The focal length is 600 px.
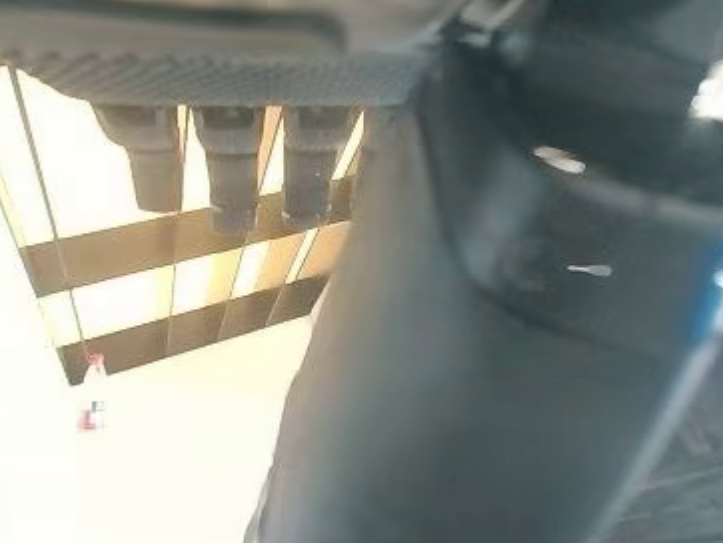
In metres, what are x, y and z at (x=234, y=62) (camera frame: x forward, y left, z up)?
(0.063, 0.014, 0.022)

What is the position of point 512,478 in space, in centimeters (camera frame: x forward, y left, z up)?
(6.7, -1.6, -2.2)

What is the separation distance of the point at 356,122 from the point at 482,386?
5.8 centimetres

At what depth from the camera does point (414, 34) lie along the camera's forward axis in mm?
59

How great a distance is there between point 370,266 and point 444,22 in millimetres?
25

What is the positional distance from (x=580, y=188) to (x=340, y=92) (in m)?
0.03

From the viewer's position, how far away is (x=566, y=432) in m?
0.06

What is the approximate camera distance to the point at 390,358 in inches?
2.58

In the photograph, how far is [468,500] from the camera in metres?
0.07

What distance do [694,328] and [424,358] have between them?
0.02m

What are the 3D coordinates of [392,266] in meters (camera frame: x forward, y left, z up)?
(0.064, -0.003, 0.000)

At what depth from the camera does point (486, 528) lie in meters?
0.07

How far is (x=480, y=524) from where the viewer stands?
70 mm

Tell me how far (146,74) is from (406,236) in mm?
35

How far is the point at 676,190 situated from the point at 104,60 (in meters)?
0.06

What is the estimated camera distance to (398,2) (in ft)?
0.18

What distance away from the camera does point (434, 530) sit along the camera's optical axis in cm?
7.1

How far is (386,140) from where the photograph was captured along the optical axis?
6.5 cm
